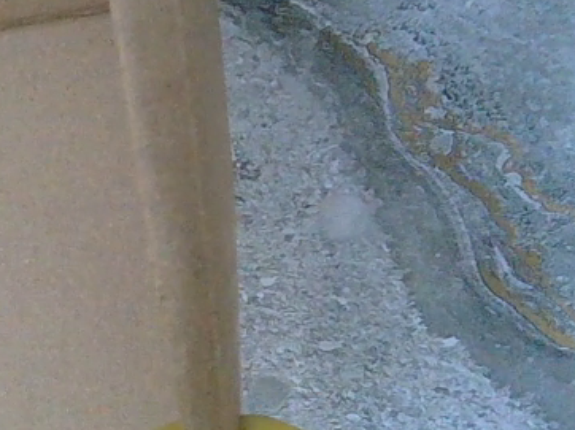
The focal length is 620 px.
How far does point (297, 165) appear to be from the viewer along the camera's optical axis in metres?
0.156

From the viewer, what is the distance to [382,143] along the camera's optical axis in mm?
149

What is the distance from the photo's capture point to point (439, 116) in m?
0.145

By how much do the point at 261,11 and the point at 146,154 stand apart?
0.331 feet

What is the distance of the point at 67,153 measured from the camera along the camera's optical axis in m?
0.118

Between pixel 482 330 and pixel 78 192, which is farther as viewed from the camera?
pixel 482 330

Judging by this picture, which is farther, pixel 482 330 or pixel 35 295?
pixel 482 330

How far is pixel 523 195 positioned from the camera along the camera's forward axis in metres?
0.144

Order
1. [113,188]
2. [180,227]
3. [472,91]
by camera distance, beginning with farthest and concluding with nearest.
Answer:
1. [472,91]
2. [113,188]
3. [180,227]

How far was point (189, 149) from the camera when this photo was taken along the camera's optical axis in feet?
0.197

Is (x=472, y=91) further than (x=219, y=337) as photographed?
Yes

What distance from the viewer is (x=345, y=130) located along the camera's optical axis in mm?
151

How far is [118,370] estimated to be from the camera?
0.397 feet

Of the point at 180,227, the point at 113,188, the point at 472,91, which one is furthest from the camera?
the point at 472,91

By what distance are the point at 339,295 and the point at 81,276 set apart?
2.66 inches

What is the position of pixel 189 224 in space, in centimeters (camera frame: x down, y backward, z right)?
(0.1, -6.0, -1.0)

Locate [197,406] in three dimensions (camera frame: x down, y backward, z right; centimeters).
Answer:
(2.0, -6.4, -0.9)

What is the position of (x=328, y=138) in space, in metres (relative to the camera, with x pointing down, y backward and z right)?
(-0.018, -0.152, 0.009)

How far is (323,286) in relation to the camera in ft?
0.527

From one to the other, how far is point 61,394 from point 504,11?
0.404 feet

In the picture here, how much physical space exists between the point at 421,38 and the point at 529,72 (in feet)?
0.078
